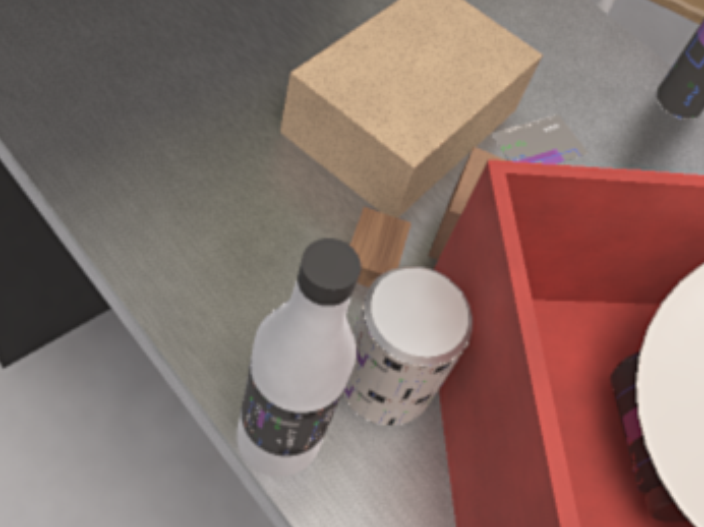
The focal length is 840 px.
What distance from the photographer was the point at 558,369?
26.61 inches

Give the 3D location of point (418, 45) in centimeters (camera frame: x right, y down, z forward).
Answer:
(6.0, -19.6, 74.0)

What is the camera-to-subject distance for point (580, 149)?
81.6 cm

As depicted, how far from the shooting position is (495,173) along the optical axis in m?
0.551

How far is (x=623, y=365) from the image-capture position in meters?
0.631

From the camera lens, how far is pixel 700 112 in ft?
2.827

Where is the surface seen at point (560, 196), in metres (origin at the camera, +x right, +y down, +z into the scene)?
(0.146, -0.047, 0.580)

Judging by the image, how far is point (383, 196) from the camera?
71.4 centimetres

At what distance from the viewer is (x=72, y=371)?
143.0 cm

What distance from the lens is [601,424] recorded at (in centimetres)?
65.7

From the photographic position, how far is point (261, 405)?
1.677 ft
